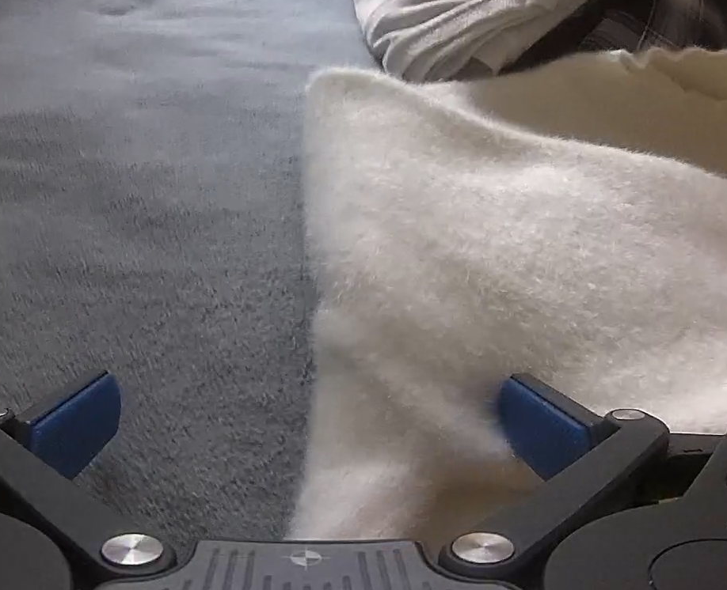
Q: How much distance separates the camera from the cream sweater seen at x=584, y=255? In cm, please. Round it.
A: around 19 cm
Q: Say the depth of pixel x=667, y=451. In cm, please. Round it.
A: around 9 cm
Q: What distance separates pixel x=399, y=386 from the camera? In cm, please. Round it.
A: around 14 cm
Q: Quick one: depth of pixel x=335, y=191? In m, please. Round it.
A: around 0.19 m
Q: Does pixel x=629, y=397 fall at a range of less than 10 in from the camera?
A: yes
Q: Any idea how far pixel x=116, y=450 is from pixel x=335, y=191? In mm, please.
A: around 106 mm
